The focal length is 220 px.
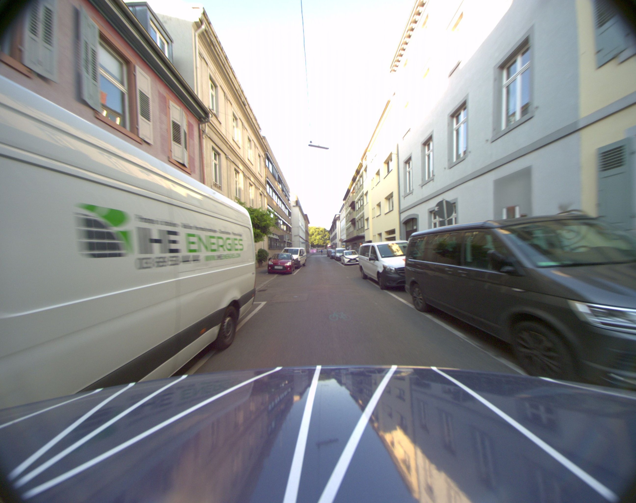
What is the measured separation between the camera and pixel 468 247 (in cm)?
368

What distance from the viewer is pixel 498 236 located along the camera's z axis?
3.11 metres

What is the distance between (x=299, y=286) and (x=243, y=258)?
6.49 meters

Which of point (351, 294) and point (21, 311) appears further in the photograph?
point (351, 294)

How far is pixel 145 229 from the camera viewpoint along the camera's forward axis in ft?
6.65

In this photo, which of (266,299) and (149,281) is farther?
(266,299)

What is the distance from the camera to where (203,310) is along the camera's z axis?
9.40ft

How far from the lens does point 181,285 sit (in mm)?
2467

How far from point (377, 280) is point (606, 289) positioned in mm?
6716

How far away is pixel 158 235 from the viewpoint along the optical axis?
2.17 meters

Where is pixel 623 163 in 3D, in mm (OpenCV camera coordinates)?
(5869, -1735, 4305)

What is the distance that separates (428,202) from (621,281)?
423 inches

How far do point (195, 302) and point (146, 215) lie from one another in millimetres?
1163

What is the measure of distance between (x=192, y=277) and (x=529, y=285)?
12.9ft

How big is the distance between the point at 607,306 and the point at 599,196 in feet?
15.0

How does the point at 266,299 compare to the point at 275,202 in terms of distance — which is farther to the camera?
the point at 275,202

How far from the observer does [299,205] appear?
63.4 metres

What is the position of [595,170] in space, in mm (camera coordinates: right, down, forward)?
(5945, -1805, 4813)

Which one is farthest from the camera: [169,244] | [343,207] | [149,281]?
[343,207]

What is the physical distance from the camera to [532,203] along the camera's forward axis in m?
6.23

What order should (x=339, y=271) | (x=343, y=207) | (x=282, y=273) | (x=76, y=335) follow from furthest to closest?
(x=343, y=207) > (x=339, y=271) > (x=282, y=273) > (x=76, y=335)

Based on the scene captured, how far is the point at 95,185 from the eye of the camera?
1614mm

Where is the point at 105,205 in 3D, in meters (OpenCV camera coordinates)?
(-1.60, -0.36, 1.67)
